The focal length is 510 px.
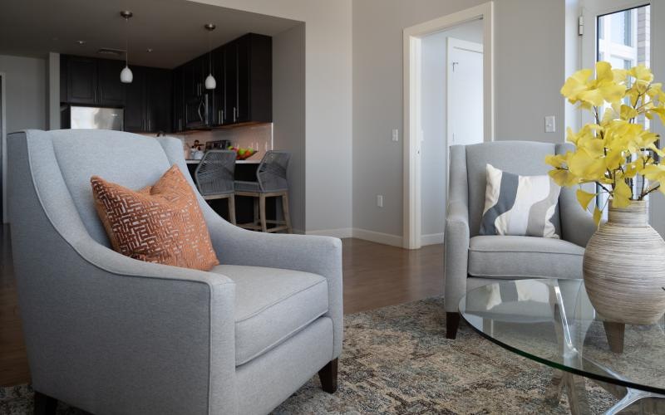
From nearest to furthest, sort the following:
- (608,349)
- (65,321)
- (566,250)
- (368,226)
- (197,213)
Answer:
(608,349) → (65,321) → (197,213) → (566,250) → (368,226)

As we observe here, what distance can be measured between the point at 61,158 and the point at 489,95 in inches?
136

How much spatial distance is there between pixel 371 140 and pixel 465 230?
10.9 feet

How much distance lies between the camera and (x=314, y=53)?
5508mm

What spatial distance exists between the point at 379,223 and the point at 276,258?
3.73 meters

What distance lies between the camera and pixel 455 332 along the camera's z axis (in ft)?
7.56

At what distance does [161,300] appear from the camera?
1.18m

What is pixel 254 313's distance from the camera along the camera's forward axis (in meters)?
1.29

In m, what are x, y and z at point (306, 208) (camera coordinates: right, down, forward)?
(-0.28, 0.01, 5.55)

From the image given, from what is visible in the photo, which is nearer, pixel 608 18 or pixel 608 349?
pixel 608 349

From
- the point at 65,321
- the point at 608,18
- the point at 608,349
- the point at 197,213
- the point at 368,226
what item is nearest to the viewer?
the point at 608,349

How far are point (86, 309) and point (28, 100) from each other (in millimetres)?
7507

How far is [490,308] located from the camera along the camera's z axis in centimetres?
141

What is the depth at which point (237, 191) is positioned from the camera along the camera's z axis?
5695mm

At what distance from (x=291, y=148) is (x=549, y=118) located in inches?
115

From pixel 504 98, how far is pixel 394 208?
1.62 meters

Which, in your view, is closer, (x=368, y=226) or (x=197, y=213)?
(x=197, y=213)

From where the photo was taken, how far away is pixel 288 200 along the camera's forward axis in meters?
5.92

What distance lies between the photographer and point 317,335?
1594 millimetres

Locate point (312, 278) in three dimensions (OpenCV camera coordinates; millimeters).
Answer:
(-61, 224, 1614)

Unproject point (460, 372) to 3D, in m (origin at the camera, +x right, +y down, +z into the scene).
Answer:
(0.48, 0.62, 1.92)

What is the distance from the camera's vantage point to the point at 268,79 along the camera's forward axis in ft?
20.1

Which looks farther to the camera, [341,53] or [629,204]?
[341,53]
